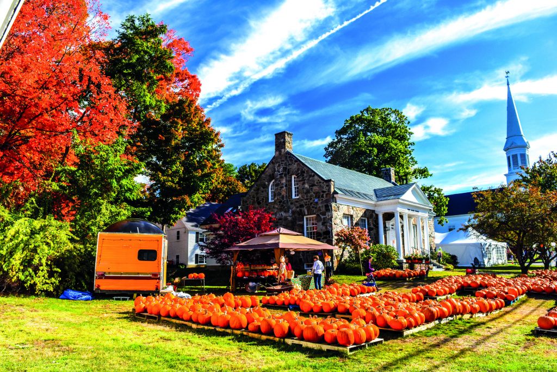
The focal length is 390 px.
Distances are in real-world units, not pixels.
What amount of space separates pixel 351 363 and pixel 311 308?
3.97 meters

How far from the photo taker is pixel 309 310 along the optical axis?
916cm

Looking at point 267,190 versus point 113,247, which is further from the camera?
point 267,190

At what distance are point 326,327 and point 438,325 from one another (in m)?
2.74

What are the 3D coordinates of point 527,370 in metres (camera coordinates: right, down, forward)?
(3.05, 2.25, 4.81)

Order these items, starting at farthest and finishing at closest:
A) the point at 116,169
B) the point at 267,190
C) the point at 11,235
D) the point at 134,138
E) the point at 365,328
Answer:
the point at 267,190
the point at 134,138
the point at 116,169
the point at 11,235
the point at 365,328

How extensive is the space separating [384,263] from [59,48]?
1838cm

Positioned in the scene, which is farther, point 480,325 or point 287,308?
point 287,308

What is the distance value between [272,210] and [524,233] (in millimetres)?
13789

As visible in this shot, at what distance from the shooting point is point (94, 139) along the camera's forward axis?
14.9 meters

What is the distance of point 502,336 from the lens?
6.81 meters

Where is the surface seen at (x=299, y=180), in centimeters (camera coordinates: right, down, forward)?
(128, -37, 2398)

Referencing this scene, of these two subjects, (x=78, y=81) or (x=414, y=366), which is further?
(x=78, y=81)

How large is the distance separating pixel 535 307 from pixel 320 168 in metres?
16.4

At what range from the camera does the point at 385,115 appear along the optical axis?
40.9 meters

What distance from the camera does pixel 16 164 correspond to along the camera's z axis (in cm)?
1319

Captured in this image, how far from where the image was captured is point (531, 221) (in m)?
17.6

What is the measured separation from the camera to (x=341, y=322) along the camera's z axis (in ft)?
20.9

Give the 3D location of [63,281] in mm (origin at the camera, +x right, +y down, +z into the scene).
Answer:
(-7196, 3184, 13148)

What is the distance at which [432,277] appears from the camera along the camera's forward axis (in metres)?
18.8

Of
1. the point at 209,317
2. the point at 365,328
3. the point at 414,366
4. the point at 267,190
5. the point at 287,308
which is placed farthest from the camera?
the point at 267,190

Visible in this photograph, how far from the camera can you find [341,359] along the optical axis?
5.39m

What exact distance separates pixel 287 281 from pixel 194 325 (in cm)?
728
